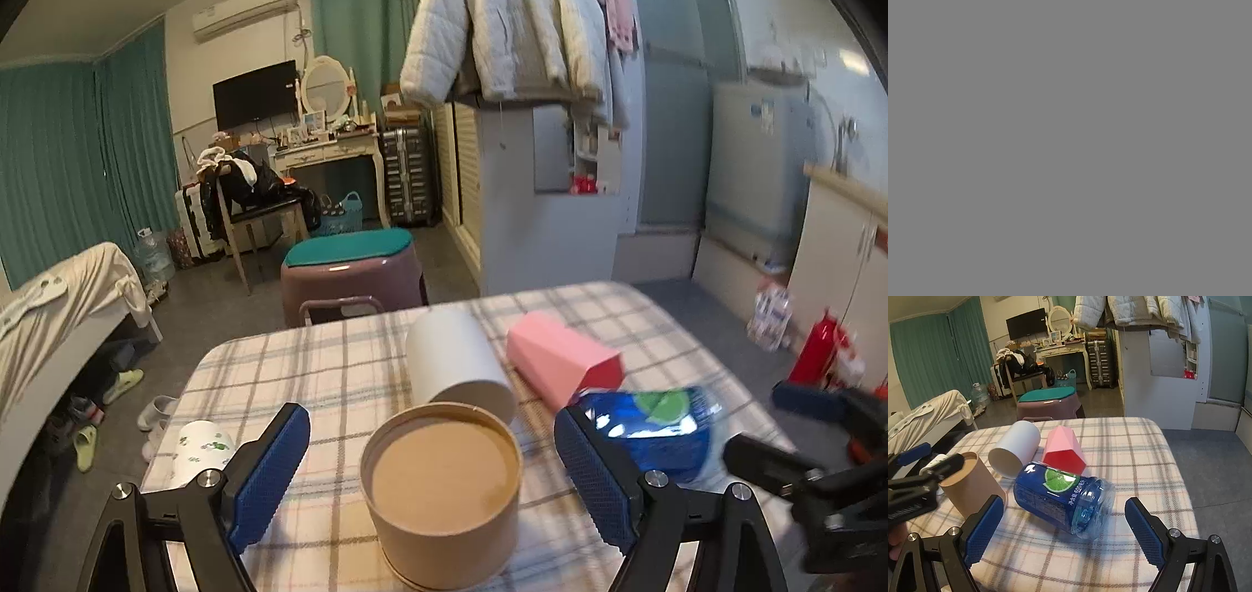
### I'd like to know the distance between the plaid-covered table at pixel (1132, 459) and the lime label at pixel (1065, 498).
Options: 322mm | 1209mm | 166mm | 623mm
166mm

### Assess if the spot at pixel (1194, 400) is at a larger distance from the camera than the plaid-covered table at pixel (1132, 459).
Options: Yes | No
Yes

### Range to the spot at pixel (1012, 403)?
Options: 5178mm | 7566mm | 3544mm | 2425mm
2425mm

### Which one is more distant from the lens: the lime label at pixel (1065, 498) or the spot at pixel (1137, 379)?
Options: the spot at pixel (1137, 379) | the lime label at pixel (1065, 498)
the spot at pixel (1137, 379)

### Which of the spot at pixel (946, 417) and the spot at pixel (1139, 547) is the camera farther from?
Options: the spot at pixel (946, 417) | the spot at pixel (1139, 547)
the spot at pixel (946, 417)

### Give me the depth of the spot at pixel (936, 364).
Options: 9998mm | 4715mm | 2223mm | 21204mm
2223mm

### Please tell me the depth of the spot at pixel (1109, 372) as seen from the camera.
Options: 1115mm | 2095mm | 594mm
2095mm

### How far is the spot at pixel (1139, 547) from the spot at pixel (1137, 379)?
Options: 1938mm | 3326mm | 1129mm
1129mm

